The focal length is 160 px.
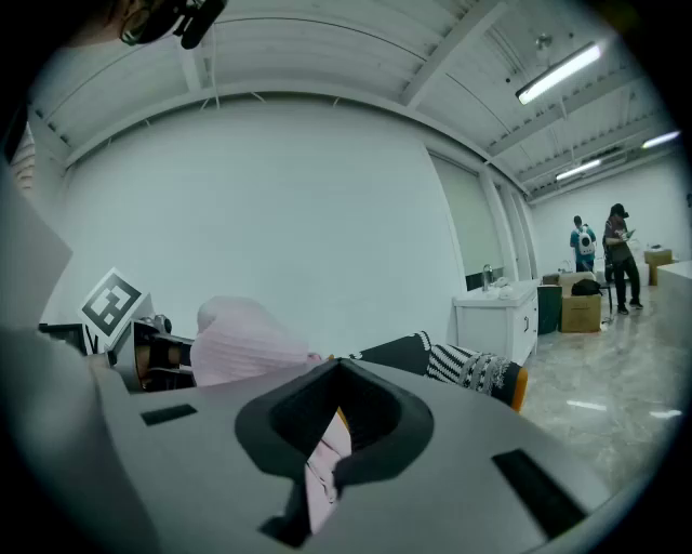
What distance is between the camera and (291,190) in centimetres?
90.0

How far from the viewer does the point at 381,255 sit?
3.322 feet

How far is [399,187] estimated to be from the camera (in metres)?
1.14

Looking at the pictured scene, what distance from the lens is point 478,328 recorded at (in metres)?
0.95

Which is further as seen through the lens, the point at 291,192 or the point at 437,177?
the point at 437,177

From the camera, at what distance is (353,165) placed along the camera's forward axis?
1049mm

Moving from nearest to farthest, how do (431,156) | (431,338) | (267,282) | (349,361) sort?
1. (349,361)
2. (267,282)
3. (431,338)
4. (431,156)

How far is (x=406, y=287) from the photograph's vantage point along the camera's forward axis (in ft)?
3.39

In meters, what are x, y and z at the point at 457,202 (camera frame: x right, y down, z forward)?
(1.298, -0.858, 1.587)

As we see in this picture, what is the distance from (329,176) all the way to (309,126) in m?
0.56

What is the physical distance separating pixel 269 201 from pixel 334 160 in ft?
1.81

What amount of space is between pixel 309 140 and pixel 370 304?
1242 mm

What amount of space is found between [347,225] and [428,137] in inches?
63.80

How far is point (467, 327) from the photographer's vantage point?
1028 mm

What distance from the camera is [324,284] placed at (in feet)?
2.92

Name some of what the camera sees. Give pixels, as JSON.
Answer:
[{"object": "pink cloth", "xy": [323, 460]}]

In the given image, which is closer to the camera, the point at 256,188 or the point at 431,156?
the point at 256,188

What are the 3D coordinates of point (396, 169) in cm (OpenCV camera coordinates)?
(41.0, -87.6, 116.3)
